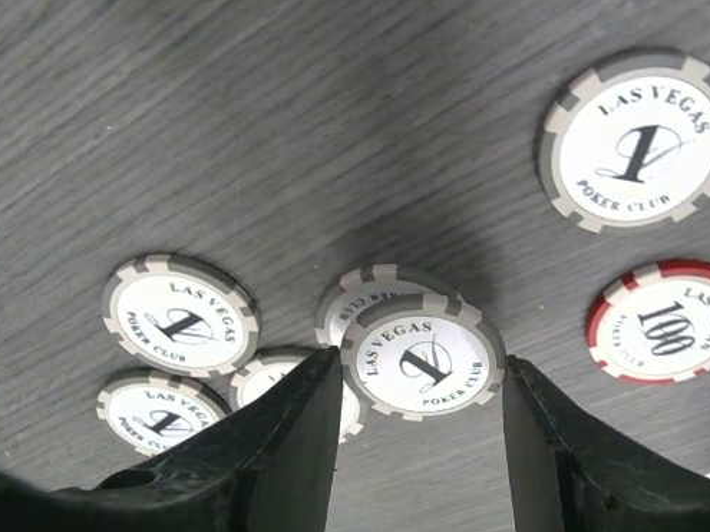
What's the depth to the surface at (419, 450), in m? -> 0.191 m
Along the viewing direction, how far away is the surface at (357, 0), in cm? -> 11.3 cm
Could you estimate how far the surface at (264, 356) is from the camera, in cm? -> 17.0 cm
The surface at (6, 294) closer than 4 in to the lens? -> no
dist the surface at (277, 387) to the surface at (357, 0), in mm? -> 71 mm
